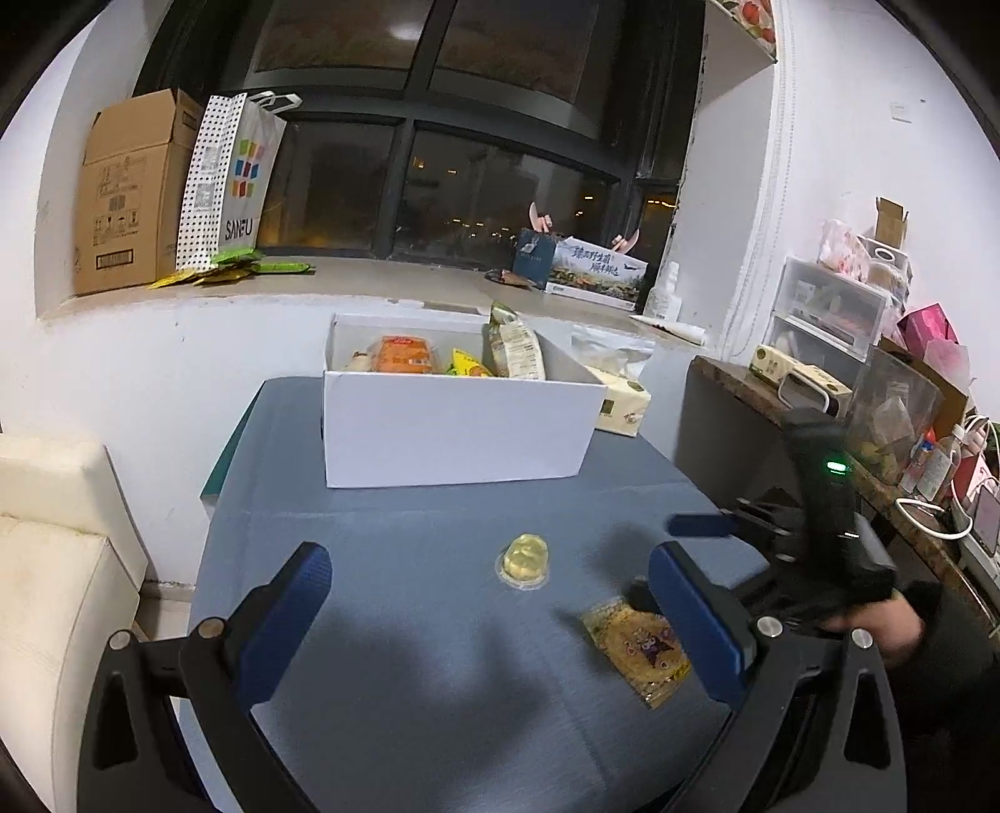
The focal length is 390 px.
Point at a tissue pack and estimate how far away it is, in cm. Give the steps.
Position in the image: (619, 407)
Endpoints: (601, 430), (620, 375)
Size in pixels = √((620 - 601)² + (430 - 375)²) = 58 px
Actual size ≈ 8.8 cm
Distance = focal length × actual size / size in pixels = 390 × 8.8 / 58 = 59.2 cm
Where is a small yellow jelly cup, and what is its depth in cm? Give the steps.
Position in the image: (525, 558)
Endpoints: (496, 561), (548, 561)
Size in pixels = 548 - 496 = 52 px
Actual size ≈ 4.3 cm
Distance = focal length × actual size / size in pixels = 390 × 4.3 / 52 = 32.2 cm
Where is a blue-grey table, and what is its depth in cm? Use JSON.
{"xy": [388, 657], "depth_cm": 21.5}
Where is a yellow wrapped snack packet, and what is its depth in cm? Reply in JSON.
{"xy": [638, 648], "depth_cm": 23.5}
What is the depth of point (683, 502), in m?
0.453
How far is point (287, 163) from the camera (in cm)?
74.3
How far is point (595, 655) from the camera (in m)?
0.245
